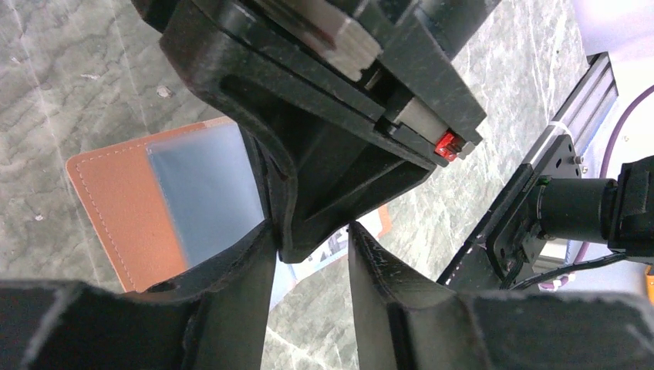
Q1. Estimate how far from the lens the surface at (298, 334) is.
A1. 0.204 meters

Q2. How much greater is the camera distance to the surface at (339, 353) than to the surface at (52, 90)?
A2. 0.084 meters

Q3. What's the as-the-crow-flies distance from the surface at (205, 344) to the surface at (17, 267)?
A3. 0.126 meters

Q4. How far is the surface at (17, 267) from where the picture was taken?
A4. 0.133 meters

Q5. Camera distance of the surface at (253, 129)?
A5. 0.073 meters

